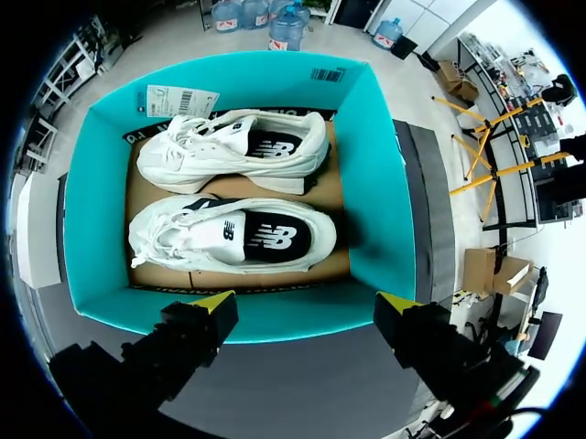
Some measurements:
The distance between the lens and the paper tag at x=181, y=99 is 17.9 centimetres.
The distance between the lens and the spot at pixel x=338, y=309 is 17.4 centimetres.
The distance between the lens and the spot at pixel x=167, y=270 is 24.2 centimetres.
The distance between the lens and the spot at pixel x=194, y=239 is 18.1 centimetres.
The distance between the lens and the spot at pixel x=260, y=223 is 23.4 centimetres.
The distance between the lens and the spot at pixel x=294, y=137 is 24.9 centimetres.
The spot at pixel x=378, y=113 has a depth from the camera of 17.4 centimetres.
In the real scene, the spot at pixel x=378, y=113 and the spot at pixel x=338, y=309 are separated by 21.0 centimetres, point to point.
